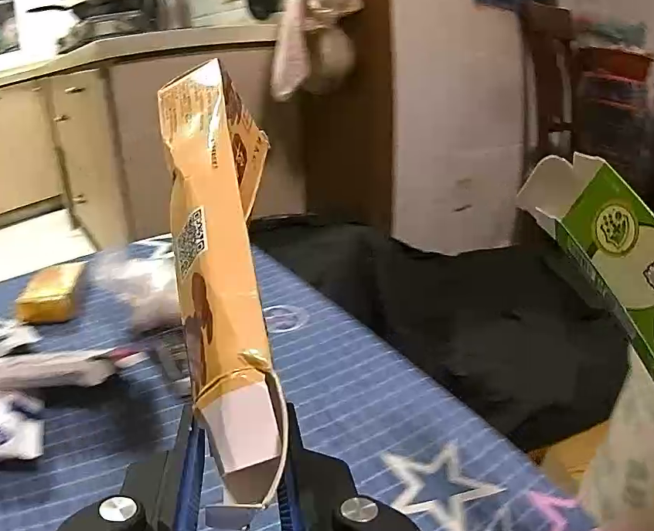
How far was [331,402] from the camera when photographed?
31.4cm

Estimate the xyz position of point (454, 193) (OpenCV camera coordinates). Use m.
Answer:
(0.372, -0.206, 1.325)

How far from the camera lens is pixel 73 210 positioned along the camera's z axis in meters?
1.931

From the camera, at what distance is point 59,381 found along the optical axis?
0.269 m

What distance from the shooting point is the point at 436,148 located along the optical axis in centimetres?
120.3

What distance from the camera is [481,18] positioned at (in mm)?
1170

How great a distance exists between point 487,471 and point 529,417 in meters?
0.556

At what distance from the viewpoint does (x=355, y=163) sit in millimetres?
1165

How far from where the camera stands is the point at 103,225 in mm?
1331

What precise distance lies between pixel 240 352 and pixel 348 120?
3.607 ft

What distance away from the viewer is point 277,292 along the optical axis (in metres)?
0.446

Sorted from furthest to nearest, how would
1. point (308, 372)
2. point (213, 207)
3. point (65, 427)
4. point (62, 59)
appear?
point (62, 59) > point (308, 372) > point (65, 427) > point (213, 207)

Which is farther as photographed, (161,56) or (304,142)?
(304,142)

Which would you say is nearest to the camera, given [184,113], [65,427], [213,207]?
[213,207]

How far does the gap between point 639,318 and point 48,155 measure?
255.7 centimetres

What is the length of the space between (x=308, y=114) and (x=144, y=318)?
984mm

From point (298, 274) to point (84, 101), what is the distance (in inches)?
29.35

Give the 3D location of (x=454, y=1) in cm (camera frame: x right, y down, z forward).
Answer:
(36.4, -68.3, 107.9)

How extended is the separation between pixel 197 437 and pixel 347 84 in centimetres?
109.4

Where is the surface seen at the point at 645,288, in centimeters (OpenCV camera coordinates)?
(12.8, 0.7, 15.7)

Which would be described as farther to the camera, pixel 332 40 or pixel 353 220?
pixel 353 220

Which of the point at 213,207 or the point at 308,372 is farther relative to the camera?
the point at 308,372

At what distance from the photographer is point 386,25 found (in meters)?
0.966
